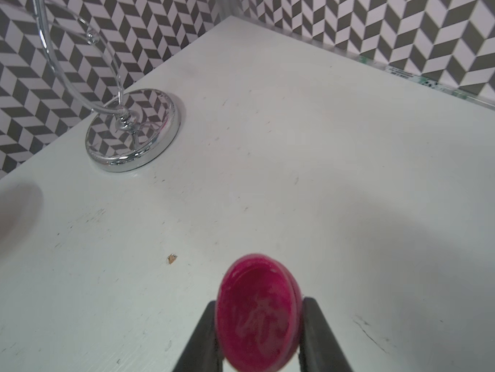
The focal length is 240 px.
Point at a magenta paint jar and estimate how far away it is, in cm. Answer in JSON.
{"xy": [262, 279], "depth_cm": 9.5}
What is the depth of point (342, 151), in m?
0.309
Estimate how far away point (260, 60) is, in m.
0.450
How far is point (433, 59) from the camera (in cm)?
32.5
